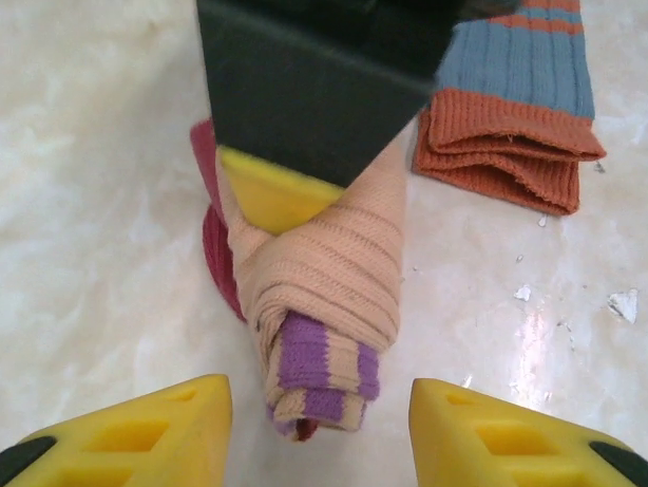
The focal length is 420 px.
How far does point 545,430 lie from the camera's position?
6.8 cm

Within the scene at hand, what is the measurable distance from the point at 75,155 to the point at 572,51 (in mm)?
258

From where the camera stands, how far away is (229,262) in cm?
16.6

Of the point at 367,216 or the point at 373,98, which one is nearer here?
the point at 373,98

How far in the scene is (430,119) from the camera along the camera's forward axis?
0.197m

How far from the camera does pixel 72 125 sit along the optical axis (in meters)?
0.195

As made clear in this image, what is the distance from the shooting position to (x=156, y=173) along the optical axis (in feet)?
0.610

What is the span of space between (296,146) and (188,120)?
119 millimetres

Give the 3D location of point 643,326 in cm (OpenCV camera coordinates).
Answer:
(13.0, 3.4, 16.8)

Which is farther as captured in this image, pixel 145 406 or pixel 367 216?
pixel 367 216

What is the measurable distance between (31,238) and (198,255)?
0.230ft

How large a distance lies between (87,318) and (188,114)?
0.106m

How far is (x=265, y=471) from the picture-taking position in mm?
137

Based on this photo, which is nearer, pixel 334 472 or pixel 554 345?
pixel 334 472

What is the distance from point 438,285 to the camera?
6.73 inches

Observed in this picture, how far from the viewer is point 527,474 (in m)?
0.058

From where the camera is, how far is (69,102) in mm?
201

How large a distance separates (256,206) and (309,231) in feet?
0.058

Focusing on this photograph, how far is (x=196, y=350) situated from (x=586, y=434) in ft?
0.410

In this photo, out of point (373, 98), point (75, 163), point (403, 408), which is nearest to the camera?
point (373, 98)

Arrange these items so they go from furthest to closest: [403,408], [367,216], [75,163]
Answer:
1. [75,163]
2. [403,408]
3. [367,216]

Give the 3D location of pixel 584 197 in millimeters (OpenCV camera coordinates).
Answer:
(122, -22, 195)

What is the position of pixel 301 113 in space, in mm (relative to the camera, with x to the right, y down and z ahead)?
(-5, -30, 97)
